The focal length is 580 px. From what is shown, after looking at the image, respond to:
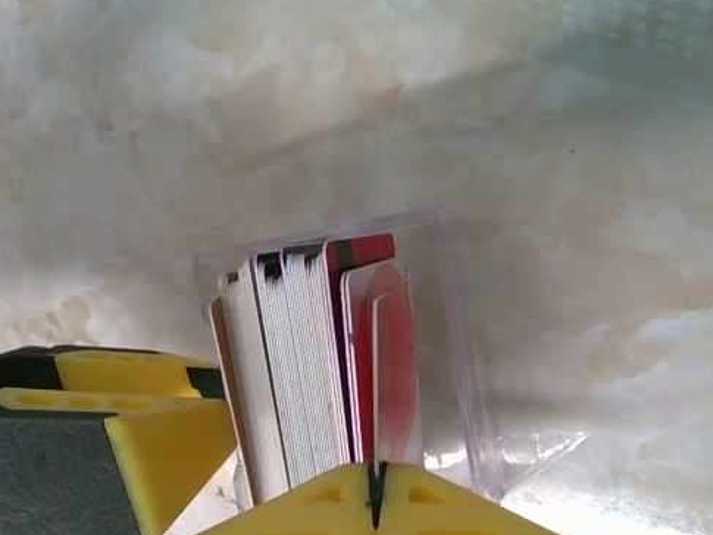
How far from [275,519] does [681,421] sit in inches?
5.59

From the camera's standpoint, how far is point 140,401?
164 millimetres

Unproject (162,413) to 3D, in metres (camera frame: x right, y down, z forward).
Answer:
(-0.052, 0.039, 0.155)

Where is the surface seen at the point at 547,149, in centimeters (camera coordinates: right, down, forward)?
(5.9, -3.7, 17.8)

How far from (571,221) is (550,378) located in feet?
0.168

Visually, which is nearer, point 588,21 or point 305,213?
point 588,21

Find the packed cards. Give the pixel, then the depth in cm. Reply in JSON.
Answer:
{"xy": [294, 360], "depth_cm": 14.4}

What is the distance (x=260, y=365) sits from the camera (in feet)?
0.500

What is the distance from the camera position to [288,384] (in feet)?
0.481

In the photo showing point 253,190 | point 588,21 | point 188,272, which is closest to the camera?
point 588,21

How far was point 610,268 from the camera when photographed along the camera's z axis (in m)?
0.172

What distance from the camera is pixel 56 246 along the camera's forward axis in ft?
1.026

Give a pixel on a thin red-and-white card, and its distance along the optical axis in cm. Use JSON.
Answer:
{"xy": [378, 360], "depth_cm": 13.1}

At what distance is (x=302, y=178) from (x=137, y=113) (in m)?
0.097

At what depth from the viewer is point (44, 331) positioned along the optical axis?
0.329 meters

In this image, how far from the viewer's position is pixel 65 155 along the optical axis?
300 millimetres

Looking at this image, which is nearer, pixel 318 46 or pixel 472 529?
pixel 472 529

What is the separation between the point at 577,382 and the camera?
0.592 ft

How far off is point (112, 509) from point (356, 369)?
7.2 centimetres
